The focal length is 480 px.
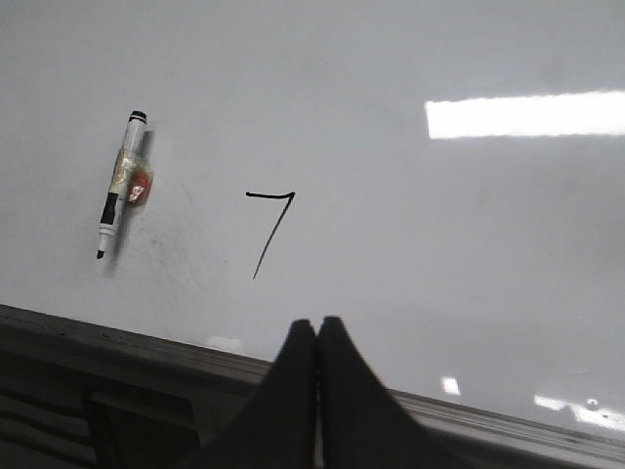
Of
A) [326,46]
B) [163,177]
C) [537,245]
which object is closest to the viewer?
[537,245]

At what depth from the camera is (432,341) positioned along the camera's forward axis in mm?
314

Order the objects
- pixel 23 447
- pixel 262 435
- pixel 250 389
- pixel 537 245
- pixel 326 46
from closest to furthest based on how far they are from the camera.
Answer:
pixel 262 435 → pixel 537 245 → pixel 250 389 → pixel 326 46 → pixel 23 447

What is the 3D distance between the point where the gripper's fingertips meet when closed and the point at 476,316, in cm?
21.9

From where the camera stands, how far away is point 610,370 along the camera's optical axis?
27.5 centimetres

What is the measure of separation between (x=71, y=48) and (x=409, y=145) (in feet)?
1.296

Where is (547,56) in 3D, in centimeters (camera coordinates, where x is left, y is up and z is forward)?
(-16.2, 11.8, 33.9)

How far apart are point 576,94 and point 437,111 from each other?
0.091m

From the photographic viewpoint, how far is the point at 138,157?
0.436 m

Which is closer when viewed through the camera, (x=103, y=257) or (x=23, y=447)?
(x=103, y=257)

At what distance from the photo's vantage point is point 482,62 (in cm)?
35.5

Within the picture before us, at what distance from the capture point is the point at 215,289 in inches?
15.16

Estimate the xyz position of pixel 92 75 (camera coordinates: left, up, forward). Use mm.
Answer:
(231, 153, 498)

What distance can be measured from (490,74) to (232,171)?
0.217 meters

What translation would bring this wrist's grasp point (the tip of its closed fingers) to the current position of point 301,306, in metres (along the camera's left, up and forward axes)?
(0.012, -0.029, 0.237)

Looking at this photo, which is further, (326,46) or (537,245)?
(326,46)

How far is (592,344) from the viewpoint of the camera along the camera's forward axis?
282mm

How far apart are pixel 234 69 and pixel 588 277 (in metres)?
0.329

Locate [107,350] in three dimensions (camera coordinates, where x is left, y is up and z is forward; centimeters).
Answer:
(17.4, -10.5, 40.2)

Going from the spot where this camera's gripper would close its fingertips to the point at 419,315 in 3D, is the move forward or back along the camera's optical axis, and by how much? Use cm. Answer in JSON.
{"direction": "forward", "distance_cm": 20.5}

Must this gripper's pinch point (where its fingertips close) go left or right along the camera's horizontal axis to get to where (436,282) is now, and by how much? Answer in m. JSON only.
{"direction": "right", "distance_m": 0.080}

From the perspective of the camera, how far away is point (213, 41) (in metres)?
0.455

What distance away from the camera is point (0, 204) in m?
0.498

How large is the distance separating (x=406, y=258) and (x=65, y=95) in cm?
39.9

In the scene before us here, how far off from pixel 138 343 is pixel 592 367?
328 mm

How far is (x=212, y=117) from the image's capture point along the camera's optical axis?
1.422 ft

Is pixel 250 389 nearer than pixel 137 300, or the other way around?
pixel 250 389
